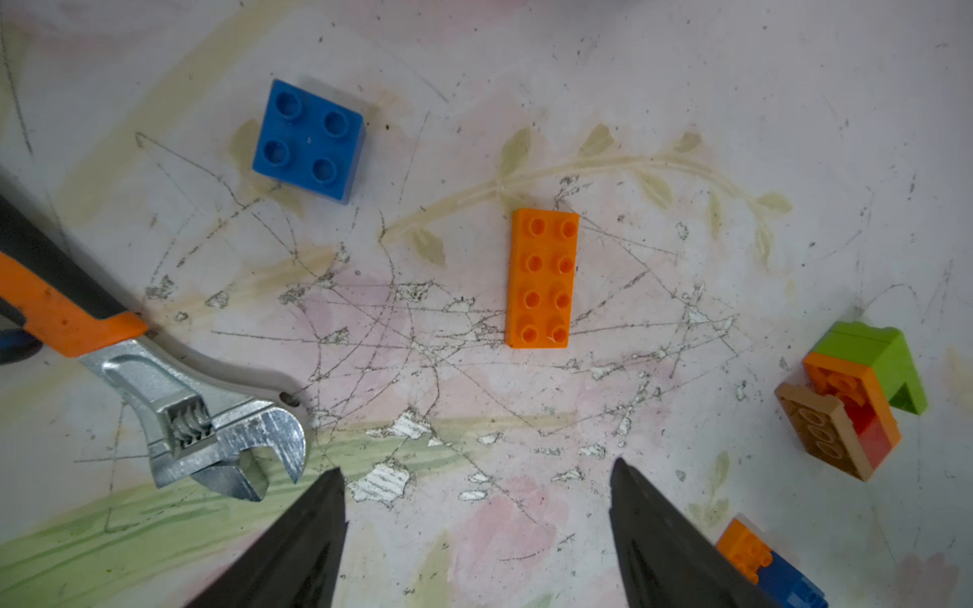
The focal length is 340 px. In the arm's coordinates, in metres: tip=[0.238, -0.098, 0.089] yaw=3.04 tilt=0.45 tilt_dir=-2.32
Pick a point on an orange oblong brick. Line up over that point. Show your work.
Orange oblong brick: at (741, 547)
Going straight down, the gripper lands at: (436, 386)
Error right in the image ≈ 0.199 m
Error up in the image ≈ -0.122 m
Image right, in the arm's axes = (cos(yaw), sin(yaw)) = (cos(3.04), sin(3.04)) = (-0.995, 0.101)
Image up, in the arm's axes = (-sin(yaw), cos(yaw)) = (-0.101, -0.995)
Move = error right · image right + error up · image up = 0.199 · (-0.995, 0.101) + (-0.122) · (-0.101, -0.995) = (-0.186, 0.141) m
Goal = tip + move = (0.238, -0.098) + (-0.186, 0.141) = (0.052, 0.043) m
Distance to move = √((-0.186)² + 0.141²) = 0.233 m
Lined up already (within 0.02 m)? 0.233 ≥ 0.02, so no
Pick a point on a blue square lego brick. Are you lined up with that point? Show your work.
Blue square lego brick: at (312, 134)
Going straight down, the gripper lands at: (436, 386)
Error right in the image ≈ -0.047 m
Error up in the image ≈ 0.103 m
Image right, in the arm's axes = (cos(yaw), sin(yaw)) = (cos(3.04), sin(3.04)) = (-0.995, 0.101)
Image up, in the arm's axes = (-sin(yaw), cos(yaw)) = (-0.101, -0.995)
Move = error right · image right + error up · image up = -0.047 · (-0.995, 0.101) + 0.103 · (-0.101, -0.995) = (0.036, -0.107) m
Goal = tip + move = (0.238, -0.098) + (0.036, -0.107) = (0.274, -0.205) m
Distance to move = √(0.036² + (-0.107)²) = 0.113 m
Lined up (within 0.02 m)? 0.113 ≥ 0.02, so no
